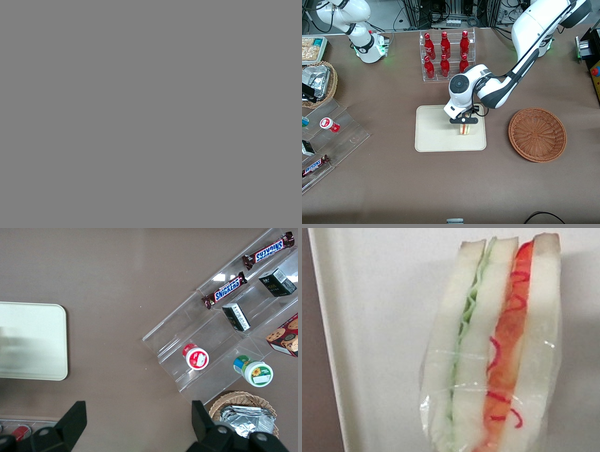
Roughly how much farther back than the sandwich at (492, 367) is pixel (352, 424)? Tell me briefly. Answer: Looks like 0.122 metres.
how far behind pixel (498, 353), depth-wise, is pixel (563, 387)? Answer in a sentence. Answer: Pixel (563, 387) is farther by 0.088 metres.
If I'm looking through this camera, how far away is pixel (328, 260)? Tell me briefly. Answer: Depth: 0.248 metres.
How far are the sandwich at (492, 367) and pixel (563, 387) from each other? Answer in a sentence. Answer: I'd say 0.105 metres.
